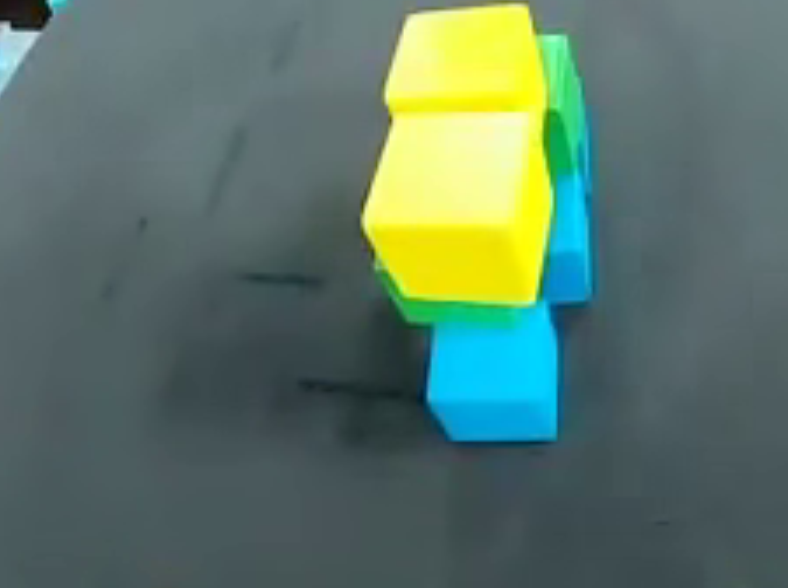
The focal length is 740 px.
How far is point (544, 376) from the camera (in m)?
0.187
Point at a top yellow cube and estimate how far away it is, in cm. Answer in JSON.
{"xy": [460, 57], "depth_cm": 15.6}
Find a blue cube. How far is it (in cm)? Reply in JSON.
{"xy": [492, 390], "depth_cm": 18.4}
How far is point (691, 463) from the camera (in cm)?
19.3
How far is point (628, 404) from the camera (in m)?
0.205
